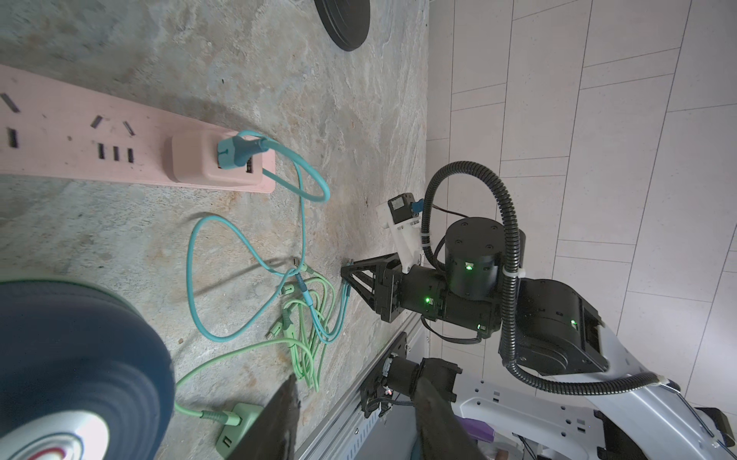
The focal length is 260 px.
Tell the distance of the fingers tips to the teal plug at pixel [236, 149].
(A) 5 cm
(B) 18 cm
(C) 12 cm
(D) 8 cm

(C)

